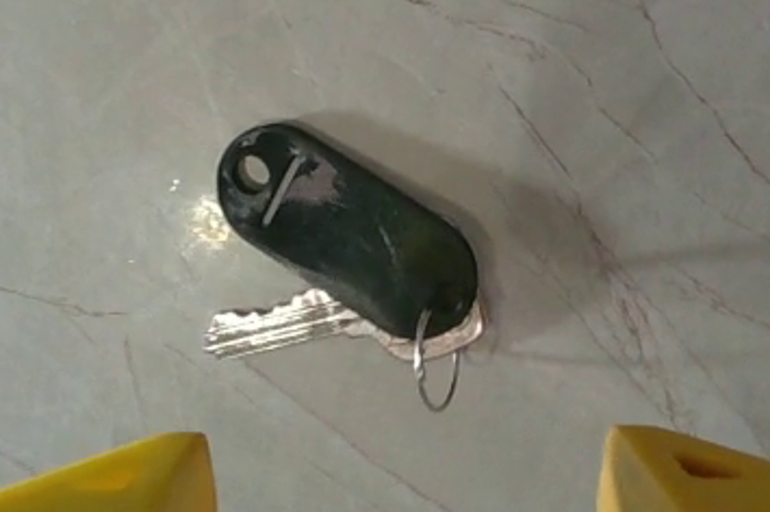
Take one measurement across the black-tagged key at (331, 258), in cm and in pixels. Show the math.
True size ≈ 4.3 cm
Endpoints: (235, 234), (479, 296)
Apparent size = √((479 − 235)² + (296 − 234)²) = 252 px
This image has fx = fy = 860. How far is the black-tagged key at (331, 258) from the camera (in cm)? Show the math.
Distance from the camera = focal length × true size / apparent size = 860 × 4.3 / 252 = 14.7 cm
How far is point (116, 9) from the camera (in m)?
0.146
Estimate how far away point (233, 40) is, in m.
0.142
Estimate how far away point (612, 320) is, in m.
0.138
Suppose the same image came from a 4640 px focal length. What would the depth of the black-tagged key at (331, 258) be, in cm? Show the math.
Distance from the camera = focal length × true size / apparent size = 4640 × 4.3 / 252 = 79.2 cm
